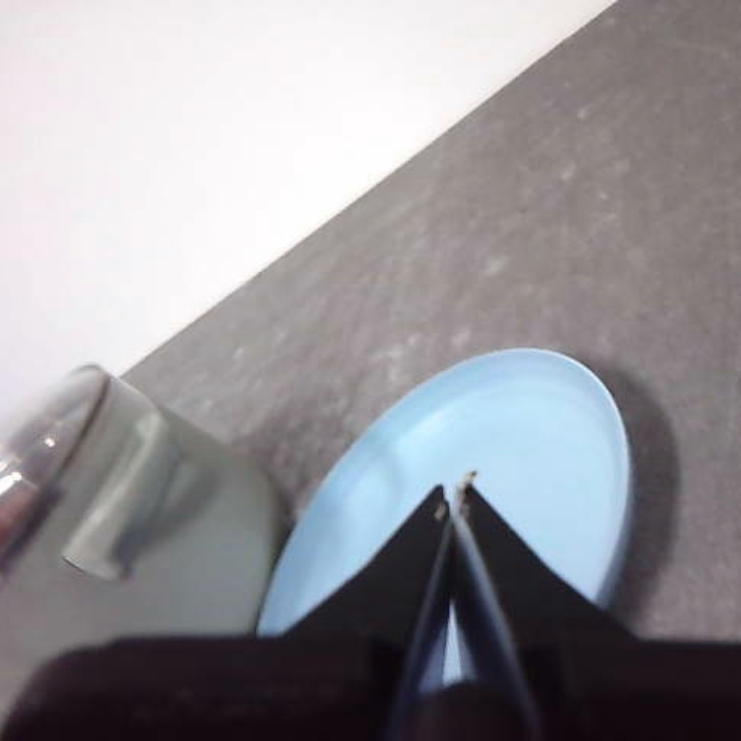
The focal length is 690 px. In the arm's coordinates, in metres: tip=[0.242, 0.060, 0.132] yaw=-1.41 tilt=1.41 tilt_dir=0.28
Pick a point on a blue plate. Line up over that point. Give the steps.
Blue plate: at (551, 431)
Spot straight below the gripper: below the image
Gap right in the image ≈ -0.024 m
Gap up in the image ≈ 0.153 m
Image right, in the arm's axes = (cos(yaw), sin(yaw)) = (cos(-1.41), sin(-1.41)) = (0.160, -0.987)
Image up, in the arm's axes = (-sin(yaw), cos(yaw)) = (0.987, 0.160)
Move = gap right × image right + gap up × image up = -0.024 × (0.160, -0.987) + 0.153 × (0.987, 0.160) = (0.147, 0.048) m
Goal = tip + move = (0.242, 0.060) + (0.147, 0.048) = (0.389, 0.108) m
Length of the move = √(0.147² + 0.048²) = 0.155 m
Lined up before moving (within 0.02 m)? 0.155 ≥ 0.02, so no
